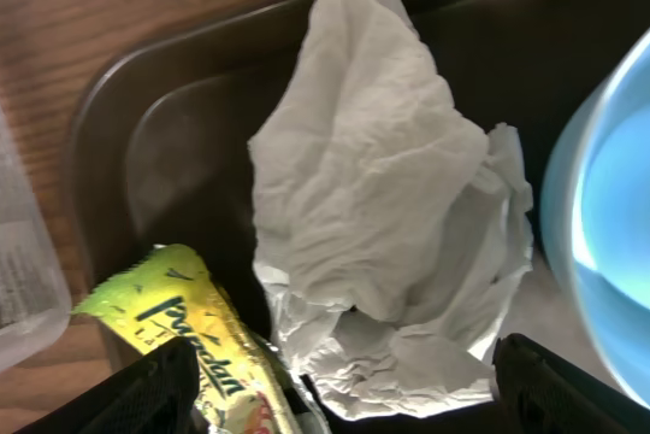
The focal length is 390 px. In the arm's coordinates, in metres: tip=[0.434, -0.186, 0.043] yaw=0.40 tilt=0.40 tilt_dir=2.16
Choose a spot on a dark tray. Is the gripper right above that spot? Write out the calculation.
Dark tray: at (184, 98)
Spot straight below the gripper: (345, 327)
Gap right in the picture ~ -0.062 m
Gap up in the picture ~ 0.074 m
Picture right, in the arm's axes = (cos(yaw), sin(yaw)) = (cos(0.40), sin(0.40)) = (0.921, 0.389)
Picture up, in the arm's axes = (-sin(yaw), cos(yaw)) = (-0.389, 0.921)
Move = gap right * picture right + gap up * picture up = -0.062 * (0.921, 0.389) + 0.074 * (-0.389, 0.921) = (-0.086, 0.044) m
Goal = tip + move = (0.434, -0.186) + (-0.086, 0.044) = (0.348, -0.142) m
Length of the move = sqrt((-0.086)**2 + 0.044**2) = 0.097 m
Lined up (within 0.02 m)? 0.097 >= 0.02, so no
